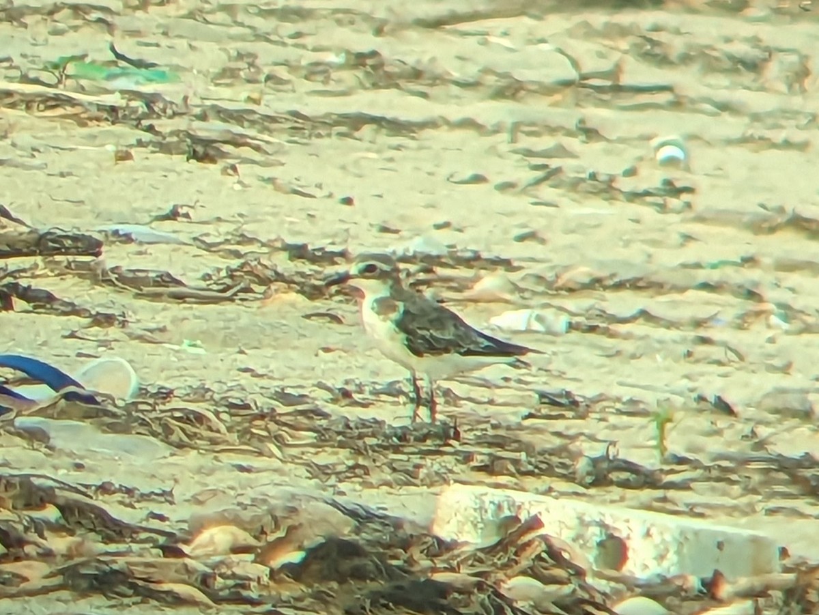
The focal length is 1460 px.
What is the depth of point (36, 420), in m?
1.308
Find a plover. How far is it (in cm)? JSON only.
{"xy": [420, 329], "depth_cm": 126.4}
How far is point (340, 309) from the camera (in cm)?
126.6
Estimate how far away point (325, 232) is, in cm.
125.0
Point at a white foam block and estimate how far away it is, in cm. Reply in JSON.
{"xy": [607, 529], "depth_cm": 127.8}
